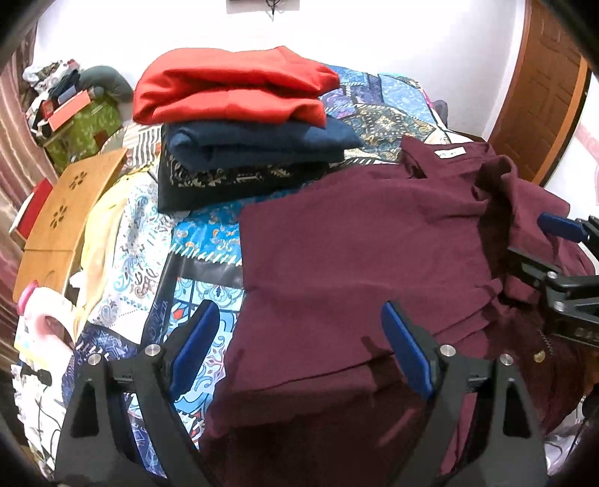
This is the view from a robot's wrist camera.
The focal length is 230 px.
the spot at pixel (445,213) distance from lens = 229 millimeters
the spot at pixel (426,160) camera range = 271 millimeters
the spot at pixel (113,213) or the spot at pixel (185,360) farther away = the spot at pixel (113,213)
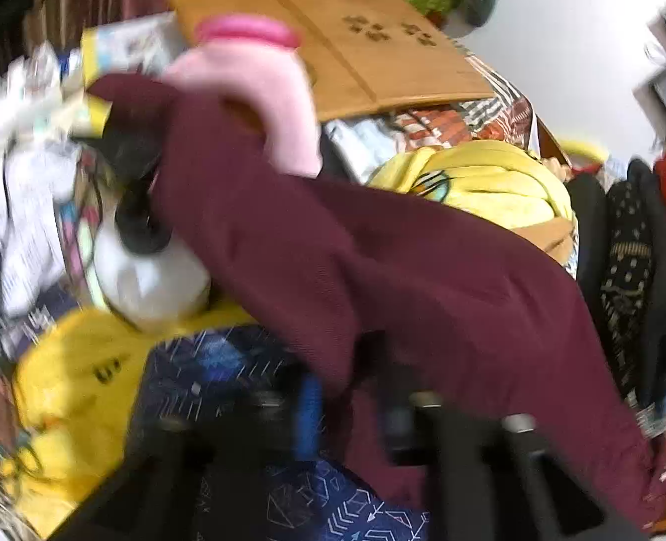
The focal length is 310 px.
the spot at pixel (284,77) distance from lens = 210 millimeters
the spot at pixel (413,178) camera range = 259 millimeters
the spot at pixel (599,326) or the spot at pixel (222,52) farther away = the spot at pixel (599,326)
